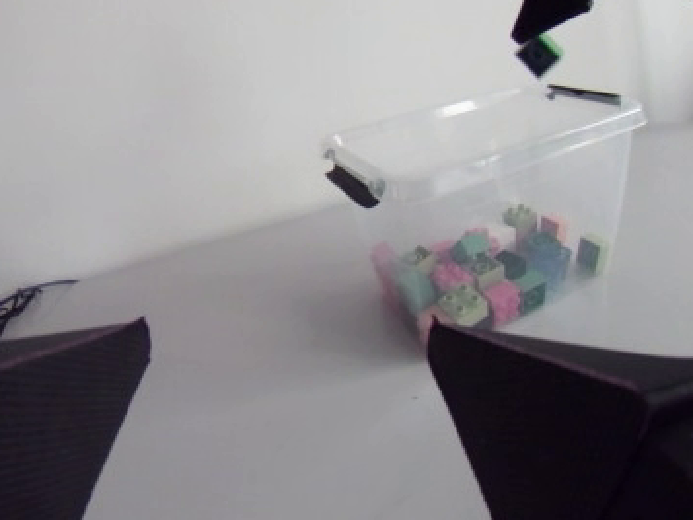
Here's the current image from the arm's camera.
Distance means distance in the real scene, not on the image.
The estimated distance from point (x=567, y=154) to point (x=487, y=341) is 0.290 m.
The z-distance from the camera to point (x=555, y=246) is 0.369 m.
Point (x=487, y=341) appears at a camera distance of 0.083 m.
